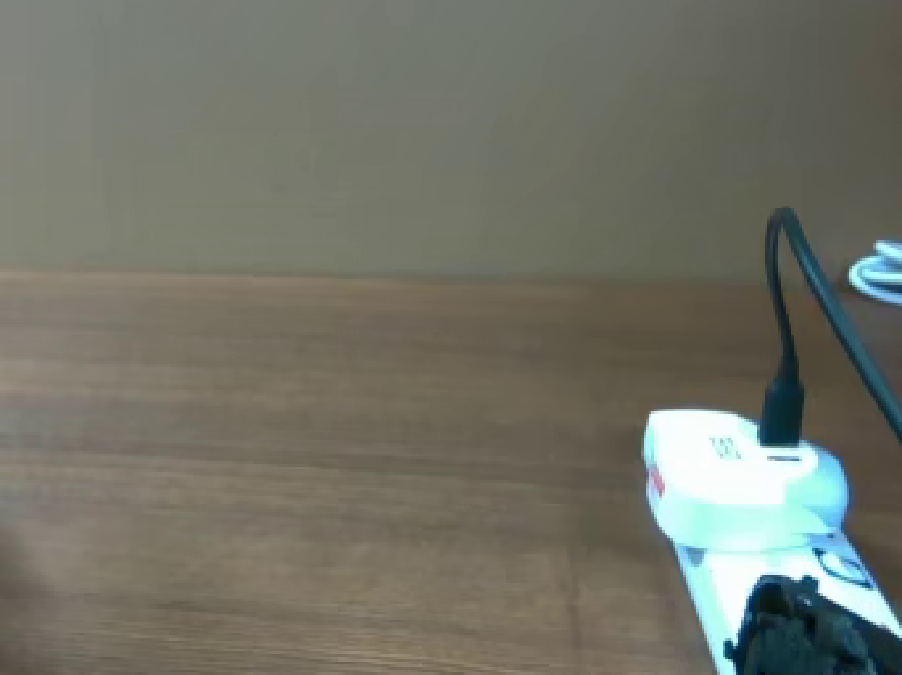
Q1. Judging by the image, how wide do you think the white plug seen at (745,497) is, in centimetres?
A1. 7.3 cm

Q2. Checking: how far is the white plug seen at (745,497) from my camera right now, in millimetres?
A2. 327 mm

